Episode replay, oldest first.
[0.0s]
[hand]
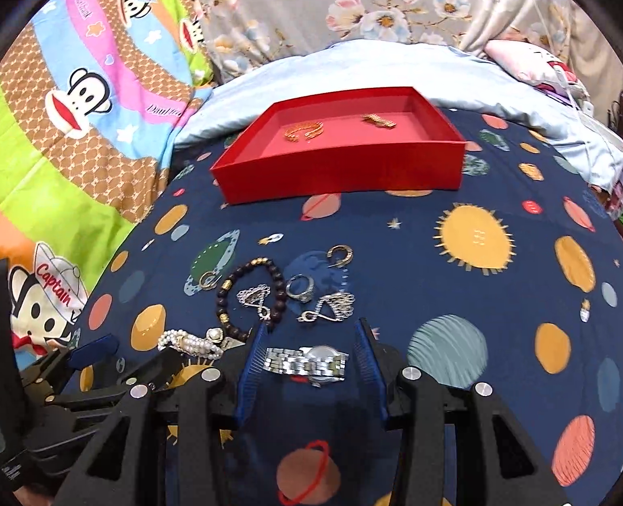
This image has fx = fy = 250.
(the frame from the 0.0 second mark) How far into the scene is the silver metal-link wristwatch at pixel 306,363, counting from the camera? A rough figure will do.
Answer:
13 cm
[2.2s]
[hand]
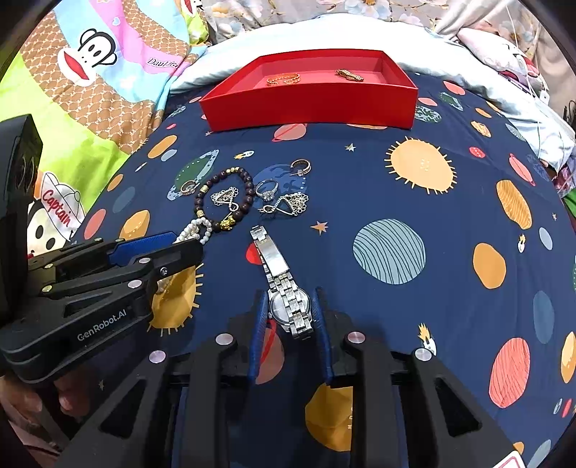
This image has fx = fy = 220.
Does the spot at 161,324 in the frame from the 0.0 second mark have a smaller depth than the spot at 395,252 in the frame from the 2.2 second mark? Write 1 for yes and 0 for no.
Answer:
0
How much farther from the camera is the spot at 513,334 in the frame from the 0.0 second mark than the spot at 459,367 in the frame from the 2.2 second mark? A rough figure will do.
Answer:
3 cm
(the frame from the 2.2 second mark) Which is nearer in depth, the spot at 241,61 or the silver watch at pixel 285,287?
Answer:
the silver watch at pixel 285,287
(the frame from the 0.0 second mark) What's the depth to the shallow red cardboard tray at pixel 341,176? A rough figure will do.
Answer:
22 cm
